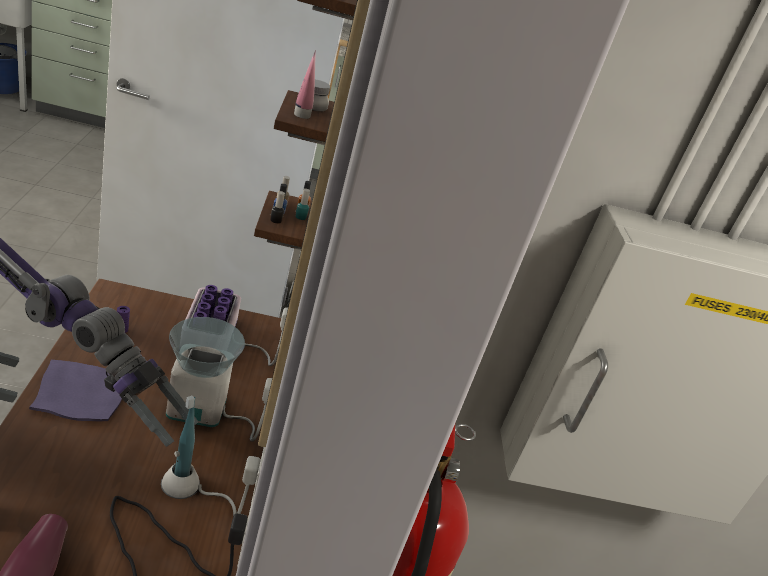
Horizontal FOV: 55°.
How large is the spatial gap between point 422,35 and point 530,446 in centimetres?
94.7

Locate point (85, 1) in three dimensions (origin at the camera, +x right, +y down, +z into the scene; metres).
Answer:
(-1.720, -1.651, 4.221)

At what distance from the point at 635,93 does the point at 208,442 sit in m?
1.070

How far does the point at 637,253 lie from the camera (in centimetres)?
97.4

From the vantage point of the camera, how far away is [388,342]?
397mm

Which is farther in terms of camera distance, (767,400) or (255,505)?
(767,400)

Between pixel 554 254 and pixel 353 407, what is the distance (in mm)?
754

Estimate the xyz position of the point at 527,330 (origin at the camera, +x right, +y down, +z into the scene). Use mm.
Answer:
(233, 69, 1189)

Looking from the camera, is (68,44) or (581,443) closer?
(581,443)

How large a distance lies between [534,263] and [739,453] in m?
0.450

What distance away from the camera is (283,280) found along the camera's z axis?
301.5cm

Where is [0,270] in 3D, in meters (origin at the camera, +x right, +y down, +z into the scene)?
(-0.713, -0.033, 1.362)

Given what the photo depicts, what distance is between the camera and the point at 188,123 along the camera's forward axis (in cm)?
271.7

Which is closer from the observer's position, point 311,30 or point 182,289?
point 311,30

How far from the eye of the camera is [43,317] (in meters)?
1.324

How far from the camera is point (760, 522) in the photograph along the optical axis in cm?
141.9

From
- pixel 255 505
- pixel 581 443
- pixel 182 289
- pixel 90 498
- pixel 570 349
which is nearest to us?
pixel 255 505

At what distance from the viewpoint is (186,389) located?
1.512 m

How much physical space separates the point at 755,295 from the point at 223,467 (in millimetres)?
1029

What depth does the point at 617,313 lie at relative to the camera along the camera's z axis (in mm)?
1025

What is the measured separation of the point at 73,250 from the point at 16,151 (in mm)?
1070

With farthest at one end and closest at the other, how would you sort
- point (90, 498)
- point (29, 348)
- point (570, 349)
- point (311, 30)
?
point (29, 348)
point (311, 30)
point (90, 498)
point (570, 349)

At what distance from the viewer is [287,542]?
486 millimetres
